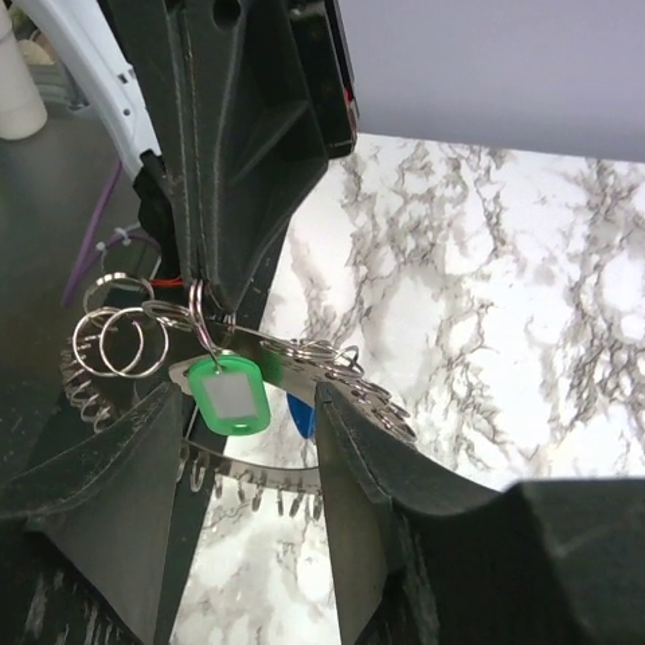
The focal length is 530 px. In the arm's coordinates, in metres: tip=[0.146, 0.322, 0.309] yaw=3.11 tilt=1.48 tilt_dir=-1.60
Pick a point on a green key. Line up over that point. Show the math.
Green key: pixel (230, 395)
Going straight down, the gripper lands at: (248, 410)
Gap right in the image ≈ -0.005 m
Gap up in the image ≈ 0.004 m
Image right, in the arm's axes = (cos(yaw), sin(yaw)) = (cos(3.11), sin(3.11)) = (-1.000, 0.032)
Image up, in the arm's axes = (-sin(yaw), cos(yaw)) = (-0.032, -1.000)
Move = gap right × image right + gap up × image up = -0.005 × (-1.000, 0.032) + 0.004 × (-0.032, -1.000) = (0.005, -0.004) m
Goal = tip + move = (0.146, 0.322) + (0.005, -0.004) = (0.151, 0.318) m
Distance to move = √(0.005² + (-0.004)²) = 0.006 m
Lined up before the move (within 0.02 m)? 0.006 < 0.02, so yes
